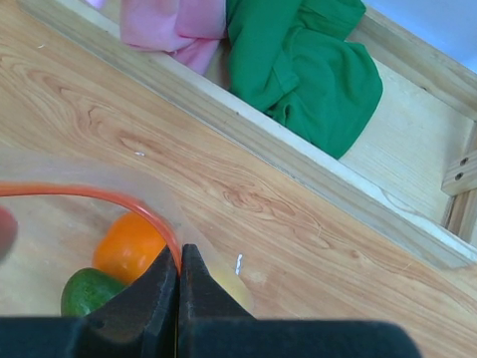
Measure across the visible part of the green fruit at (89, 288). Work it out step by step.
Real size ≈ 3.9 cm
Edge pixels: (60, 311), (107, 275)
Apparent size = sqrt((107 - 60)^2 + (311 - 275)^2) = 59 px
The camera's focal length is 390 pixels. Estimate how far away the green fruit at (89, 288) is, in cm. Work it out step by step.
Depth = focal length * real size / apparent size = 390 * 3.9 / 59 = 25.8 cm
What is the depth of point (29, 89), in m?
0.41
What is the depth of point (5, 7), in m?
0.43
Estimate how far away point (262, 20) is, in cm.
40.3
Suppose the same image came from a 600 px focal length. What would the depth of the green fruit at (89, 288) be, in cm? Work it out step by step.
Depth = focal length * real size / apparent size = 600 * 3.9 / 59 = 39.7 cm
